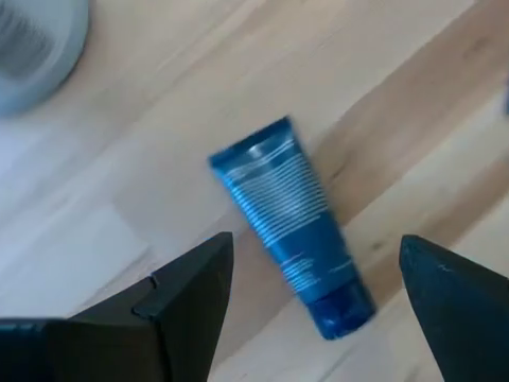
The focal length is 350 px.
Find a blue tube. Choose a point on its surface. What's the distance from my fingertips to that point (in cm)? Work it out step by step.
Where the fingertips would meet: at (317, 254), depth ≈ 11.0 cm
Blue tube: at (292, 224), depth ≈ 15.3 cm
Ahead = object depth - fingertip depth = 15.3 - 11.0 = 4.3 cm
Right of the fingertips ≈ -0.7 cm
Down from the fingertips ≈ -0.6 cm
Straight-line distance = sqrt(ahead^2 + right^2 + down^2) = sqrt(4.3^2 + (-0.7)^2 + (-0.6)^2) = 4.4 cm
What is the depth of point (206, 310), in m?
0.081
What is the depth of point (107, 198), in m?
0.169
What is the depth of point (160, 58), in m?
0.172
